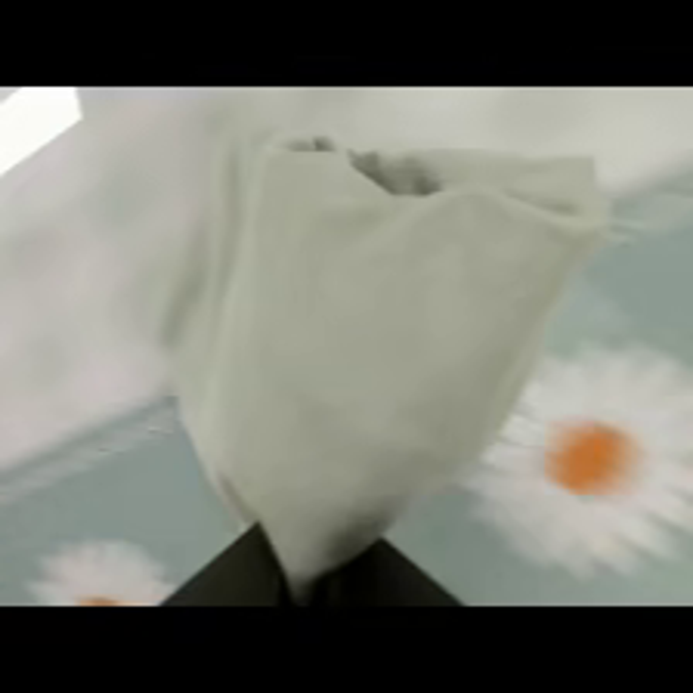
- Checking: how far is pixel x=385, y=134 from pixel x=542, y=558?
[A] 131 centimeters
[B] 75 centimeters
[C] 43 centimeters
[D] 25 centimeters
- D
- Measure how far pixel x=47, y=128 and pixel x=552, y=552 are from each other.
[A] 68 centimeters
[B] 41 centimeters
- B
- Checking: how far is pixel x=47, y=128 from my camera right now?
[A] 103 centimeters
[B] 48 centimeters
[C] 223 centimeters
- B
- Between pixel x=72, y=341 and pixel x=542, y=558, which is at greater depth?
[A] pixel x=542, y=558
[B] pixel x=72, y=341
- B
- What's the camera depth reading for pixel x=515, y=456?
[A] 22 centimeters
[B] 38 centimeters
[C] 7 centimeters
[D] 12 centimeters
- B
